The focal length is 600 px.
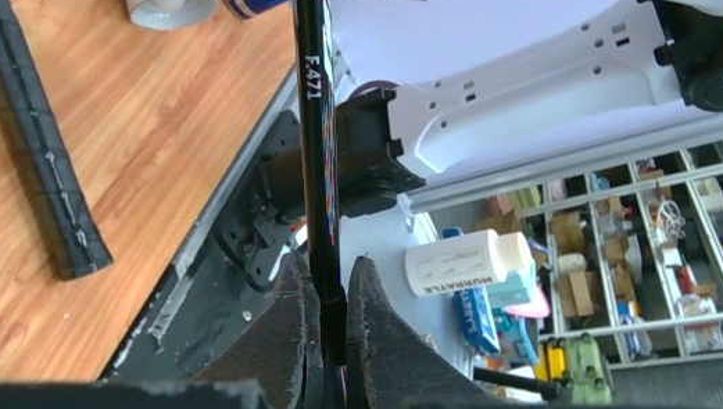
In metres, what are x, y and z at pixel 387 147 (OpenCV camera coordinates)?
(0.020, -0.044, 0.462)

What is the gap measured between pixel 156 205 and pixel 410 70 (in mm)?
471

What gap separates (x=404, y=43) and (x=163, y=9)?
0.400 m

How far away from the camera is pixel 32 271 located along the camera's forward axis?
32.2 centimetres

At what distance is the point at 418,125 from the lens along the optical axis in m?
0.453

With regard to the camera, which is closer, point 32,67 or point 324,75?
point 324,75

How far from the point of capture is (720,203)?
419.2 centimetres

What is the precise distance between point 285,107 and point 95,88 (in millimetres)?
258

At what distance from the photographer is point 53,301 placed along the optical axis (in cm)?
32.9

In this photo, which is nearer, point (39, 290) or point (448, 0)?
point (39, 290)

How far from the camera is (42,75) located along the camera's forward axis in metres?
0.356

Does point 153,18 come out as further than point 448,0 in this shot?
No

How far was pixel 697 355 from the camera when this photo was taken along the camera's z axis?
3.895 meters

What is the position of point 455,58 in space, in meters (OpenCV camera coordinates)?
(0.122, -0.189, 0.781)

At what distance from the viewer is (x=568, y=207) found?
4.814 meters

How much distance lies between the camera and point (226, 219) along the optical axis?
481 millimetres

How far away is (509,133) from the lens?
1.433 feet

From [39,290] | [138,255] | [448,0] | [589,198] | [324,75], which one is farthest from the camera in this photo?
[589,198]

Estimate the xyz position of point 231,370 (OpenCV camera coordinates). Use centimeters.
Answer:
(-1.7, 2.2, 7.9)

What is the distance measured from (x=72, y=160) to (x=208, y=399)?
0.372 m

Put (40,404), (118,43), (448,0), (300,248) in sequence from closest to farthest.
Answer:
(40,404)
(118,43)
(300,248)
(448,0)

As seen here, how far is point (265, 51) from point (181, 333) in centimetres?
32.7

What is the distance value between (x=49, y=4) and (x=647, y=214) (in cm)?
468.3
